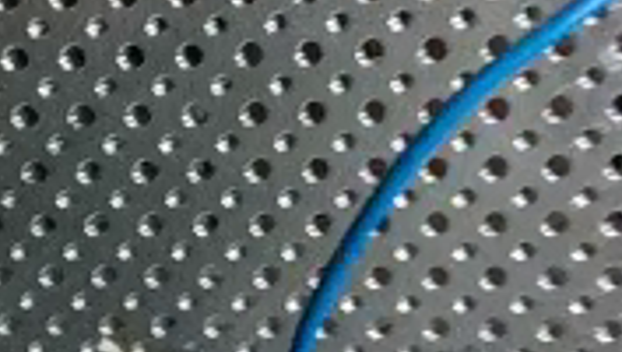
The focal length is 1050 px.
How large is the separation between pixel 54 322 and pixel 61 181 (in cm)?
5.7

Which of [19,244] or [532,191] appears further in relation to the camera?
[19,244]

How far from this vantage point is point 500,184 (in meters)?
0.35

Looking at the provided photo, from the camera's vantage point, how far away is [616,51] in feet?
1.12

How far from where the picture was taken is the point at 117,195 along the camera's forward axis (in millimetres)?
374

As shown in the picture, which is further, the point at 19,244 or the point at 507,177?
the point at 19,244

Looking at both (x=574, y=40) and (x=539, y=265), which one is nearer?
(x=574, y=40)

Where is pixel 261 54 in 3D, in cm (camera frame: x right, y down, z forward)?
(-1.6, -4.0, 35.2)

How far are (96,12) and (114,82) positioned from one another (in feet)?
0.08

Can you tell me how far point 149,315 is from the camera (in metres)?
0.39

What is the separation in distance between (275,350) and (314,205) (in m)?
0.06

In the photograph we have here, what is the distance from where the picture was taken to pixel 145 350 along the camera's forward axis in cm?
39.0

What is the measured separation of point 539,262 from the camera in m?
0.36

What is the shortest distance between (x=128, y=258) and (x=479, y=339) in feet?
0.42

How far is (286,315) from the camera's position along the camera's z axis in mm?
379

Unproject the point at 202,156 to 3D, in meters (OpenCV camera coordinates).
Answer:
(-0.037, -0.007, 0.364)

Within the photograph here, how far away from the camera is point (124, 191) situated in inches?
14.71

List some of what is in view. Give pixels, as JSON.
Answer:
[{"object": "blue cable", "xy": [458, 107]}]
